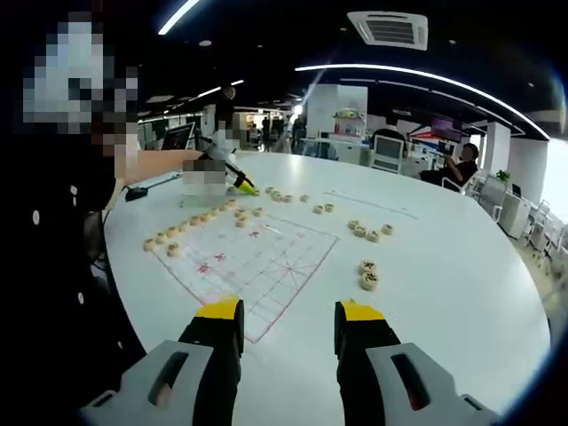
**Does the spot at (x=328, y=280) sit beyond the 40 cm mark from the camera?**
No

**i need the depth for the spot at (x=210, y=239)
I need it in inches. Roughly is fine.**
I'd estimate 13 in.

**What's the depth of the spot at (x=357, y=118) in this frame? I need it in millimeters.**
It's roughly 3399 mm from the lens.

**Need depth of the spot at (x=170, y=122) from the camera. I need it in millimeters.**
4570 mm or so.

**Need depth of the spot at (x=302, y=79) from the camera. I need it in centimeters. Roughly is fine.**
I'd say 434 cm.

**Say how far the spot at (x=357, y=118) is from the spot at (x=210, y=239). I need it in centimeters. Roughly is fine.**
Straight line: 402 cm.

